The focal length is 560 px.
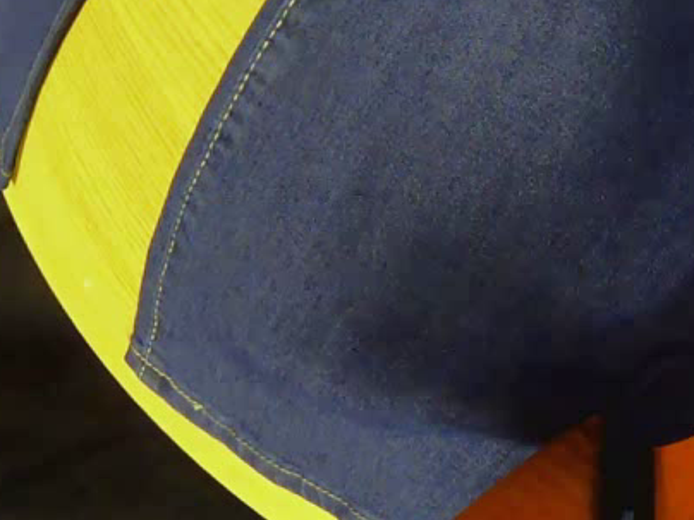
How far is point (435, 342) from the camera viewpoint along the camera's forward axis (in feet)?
0.459

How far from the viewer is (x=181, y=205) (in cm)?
18.2

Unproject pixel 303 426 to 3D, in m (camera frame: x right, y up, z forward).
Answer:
(-0.019, -0.061, 0.178)

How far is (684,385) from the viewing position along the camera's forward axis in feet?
0.355

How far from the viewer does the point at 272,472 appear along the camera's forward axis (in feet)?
0.644

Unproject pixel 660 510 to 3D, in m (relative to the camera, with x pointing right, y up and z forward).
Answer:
(0.051, -0.056, 0.081)

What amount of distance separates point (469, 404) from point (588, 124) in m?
0.088

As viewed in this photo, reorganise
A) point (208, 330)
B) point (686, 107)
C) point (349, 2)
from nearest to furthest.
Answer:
point (686, 107) → point (349, 2) → point (208, 330)

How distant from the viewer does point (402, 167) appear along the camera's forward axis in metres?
0.130

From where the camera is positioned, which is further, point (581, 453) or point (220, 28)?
point (220, 28)

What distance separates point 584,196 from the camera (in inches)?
4.28

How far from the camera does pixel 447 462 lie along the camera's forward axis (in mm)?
153

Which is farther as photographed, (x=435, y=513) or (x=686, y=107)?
(x=435, y=513)

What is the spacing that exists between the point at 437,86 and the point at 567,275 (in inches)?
2.27

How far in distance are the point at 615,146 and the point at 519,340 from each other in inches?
2.28

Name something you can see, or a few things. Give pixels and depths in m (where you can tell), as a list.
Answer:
- jeans (634,36): 0.093 m
- yellow table (170,2)

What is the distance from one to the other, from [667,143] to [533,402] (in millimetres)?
81

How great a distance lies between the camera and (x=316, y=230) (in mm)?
150
